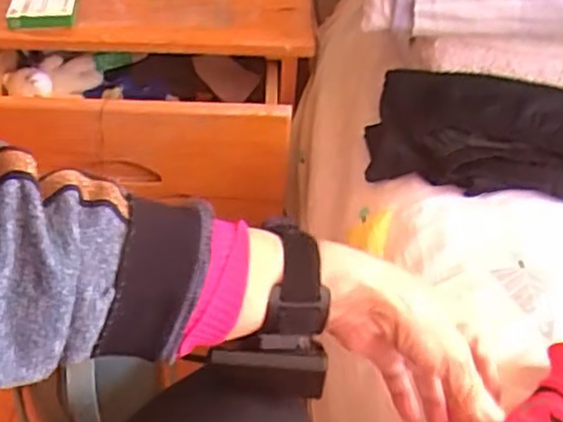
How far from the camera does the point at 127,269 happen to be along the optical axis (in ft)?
1.070

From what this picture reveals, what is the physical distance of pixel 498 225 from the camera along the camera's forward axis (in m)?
0.631

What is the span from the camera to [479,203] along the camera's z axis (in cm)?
65.2

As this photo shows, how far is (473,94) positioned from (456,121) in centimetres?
4.8

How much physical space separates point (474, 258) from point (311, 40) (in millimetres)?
306

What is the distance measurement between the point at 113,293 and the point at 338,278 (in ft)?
0.398

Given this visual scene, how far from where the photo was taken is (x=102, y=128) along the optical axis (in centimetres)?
71.0

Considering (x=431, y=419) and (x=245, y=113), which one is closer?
(x=431, y=419)

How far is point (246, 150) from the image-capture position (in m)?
0.734

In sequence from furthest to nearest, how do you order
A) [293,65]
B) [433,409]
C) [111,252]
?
[293,65] > [433,409] > [111,252]

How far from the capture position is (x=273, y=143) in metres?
0.725

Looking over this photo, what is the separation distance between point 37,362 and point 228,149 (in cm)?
43.4

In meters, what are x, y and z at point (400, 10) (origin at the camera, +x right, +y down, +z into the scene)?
(0.108, -0.183, 0.645)

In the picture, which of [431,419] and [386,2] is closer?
[431,419]

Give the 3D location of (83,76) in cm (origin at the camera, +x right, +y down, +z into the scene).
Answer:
(-24.4, -16.6, 85.1)

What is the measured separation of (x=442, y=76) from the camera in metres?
0.706

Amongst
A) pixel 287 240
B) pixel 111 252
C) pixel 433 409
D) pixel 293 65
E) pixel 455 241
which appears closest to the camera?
pixel 111 252

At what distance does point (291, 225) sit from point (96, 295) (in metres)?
0.118

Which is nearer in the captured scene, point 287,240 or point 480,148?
point 287,240

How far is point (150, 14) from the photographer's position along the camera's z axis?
0.812 meters

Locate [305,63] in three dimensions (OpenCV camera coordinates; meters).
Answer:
(0.028, -0.170, 0.814)

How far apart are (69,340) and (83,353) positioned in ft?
0.044

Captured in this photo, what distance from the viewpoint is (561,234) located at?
63.2cm
